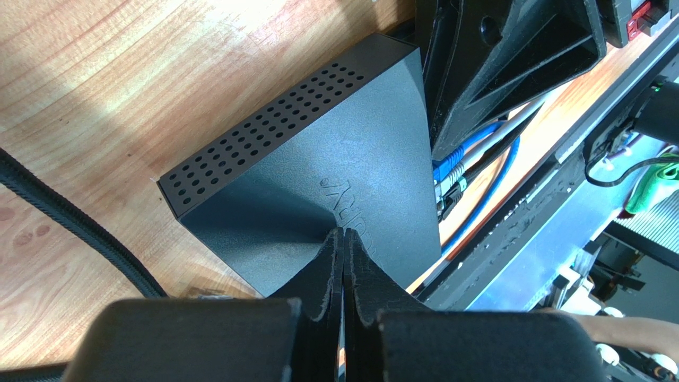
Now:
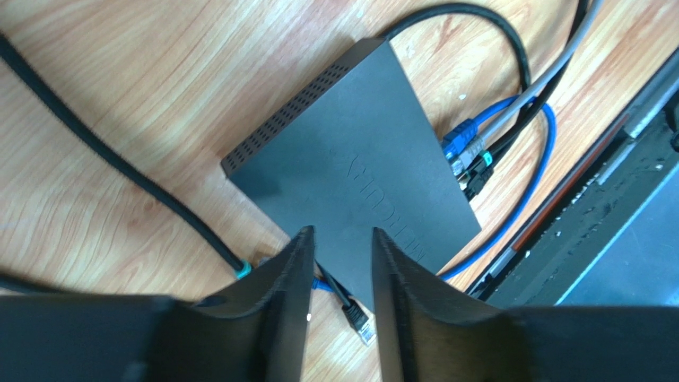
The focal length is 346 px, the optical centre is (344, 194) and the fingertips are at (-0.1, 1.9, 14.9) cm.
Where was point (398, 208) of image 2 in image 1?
[376, 242]
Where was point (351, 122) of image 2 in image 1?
[353, 147]
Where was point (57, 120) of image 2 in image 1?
out of view
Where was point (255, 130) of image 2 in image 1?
[217, 140]
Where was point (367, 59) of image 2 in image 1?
[391, 70]
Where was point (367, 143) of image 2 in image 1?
[364, 172]
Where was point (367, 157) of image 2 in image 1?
[360, 188]
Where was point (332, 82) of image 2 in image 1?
[342, 93]
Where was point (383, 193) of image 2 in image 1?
[365, 228]
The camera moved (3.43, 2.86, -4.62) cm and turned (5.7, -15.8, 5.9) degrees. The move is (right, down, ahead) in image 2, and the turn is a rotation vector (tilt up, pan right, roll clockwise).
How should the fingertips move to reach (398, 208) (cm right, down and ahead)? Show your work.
Same point in image 1: (376, 242)
Lens distortion: small
With the camera's turn undone = (376, 242) rotated by (-5.7, 15.8, -5.9) degrees = (486, 273)
Disparity in x = 486 - 398 = 88 px
Pixels from centre = 486 - 344 = 142 px
Depth = (focal length * move right - pixels from centre * move ahead) / disparity = (346 * 3.43 - 142 * (-4.62)) / 88 = (1186.78 - (-656.04)) / 88 = 1842.82 / 88 = 20.9 cm
Right of the camera = (x - centre x) * depth / focal length = (398 - 344) * 20.9 / 346 = 3.3 cm
Down from the camera = (y - centre y) * depth / focal length = (208 - 194) * 20.9 / 346 = 0.8 cm
Offset = (right, down, depth) - fingertips = (3.3, 0.8, 20.9) - (-0.1, 1.9, 14.9) = (3.4, -1.1, 6.0) cm
Between the fingers? no
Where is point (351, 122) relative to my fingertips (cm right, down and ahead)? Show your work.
Same point in image 1: (353, 147)
Lens distortion: small
With the camera's turn undone = (353, 147) rotated by (-5.7, 15.8, -5.9) degrees = (448, 175)
Disparity in x = 448 - 351 = 97 px
Pixels from centre = 448 - 344 = 104 px
Depth = (focal length * move right - pixels from centre * move ahead) / disparity = (346 * 3.43 - 104 * (-4.62)) / 97 = (1186.78 - (-480.48)) / 97 = 1667.26 / 97 = 17.2 cm
Right of the camera = (x - centre x) * depth / focal length = (351 - 344) * 17.2 / 346 = 0.3 cm
Down from the camera = (y - centre y) * depth / focal length = (122 - 194) * 17.2 / 346 = -3.6 cm
Offset = (right, down, depth) - fingertips = (0.3, -3.6, 17.2) - (-0.1, 1.9, 14.9) = (0.4, -5.5, 2.3) cm
Between the fingers? no
